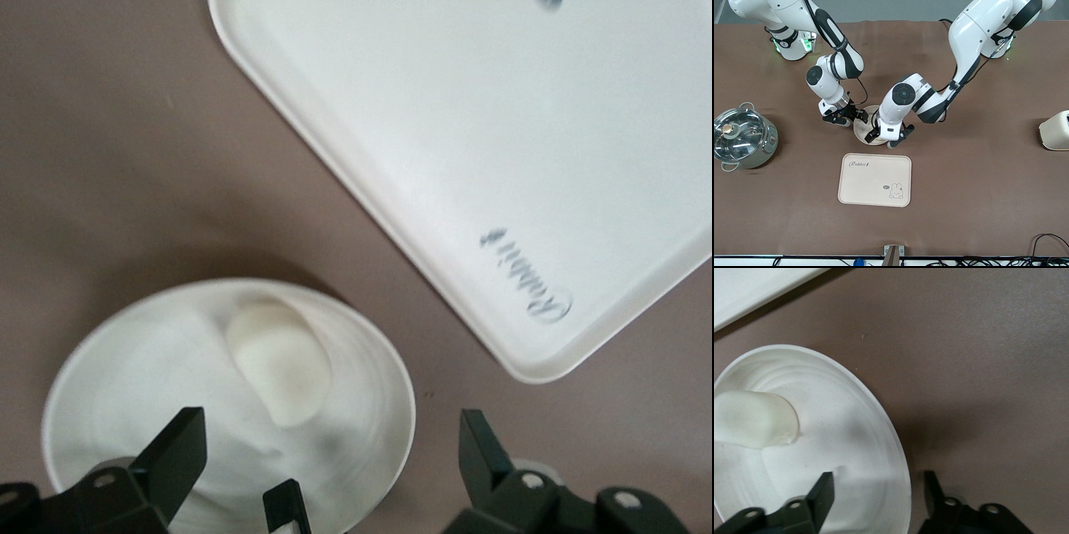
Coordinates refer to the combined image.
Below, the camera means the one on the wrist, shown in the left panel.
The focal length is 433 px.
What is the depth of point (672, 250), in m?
0.282
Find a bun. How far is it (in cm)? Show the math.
Pixel: (278, 362)
Endpoints: (248, 381), (316, 336)
Span in the image = sqrt((316 - 248)^2 + (381 - 336)^2) = 82 px
Real span: about 4.4 cm
Depth = focal length * real span / span in the image = 433 * 4.4 / 82 = 23.2 cm
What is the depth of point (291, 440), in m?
0.272
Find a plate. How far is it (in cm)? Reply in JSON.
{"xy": [367, 379], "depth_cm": 26.2}
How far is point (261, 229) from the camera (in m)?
0.222
